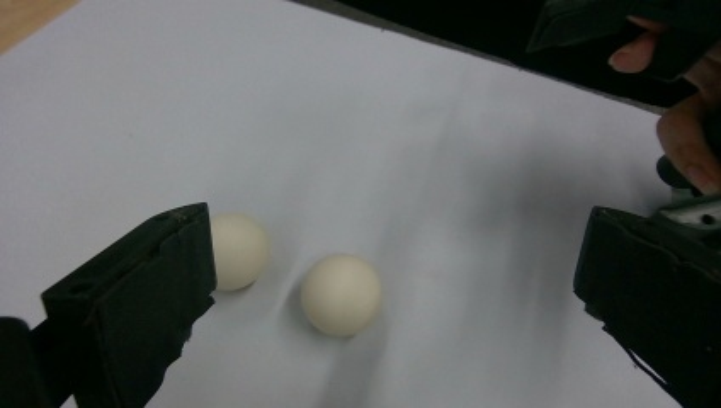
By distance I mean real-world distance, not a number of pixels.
distance point (90, 79) to point (398, 51) ... 24cm
nearer of point (90, 79) and point (611, 225) ... point (611, 225)
nearer of point (339, 327) and point (313, 254) ... point (339, 327)
point (398, 51) distance to camera ... 32cm
point (296, 192) depth (from camera) ... 24cm
lens-to-point (628, 391) distance ... 20cm
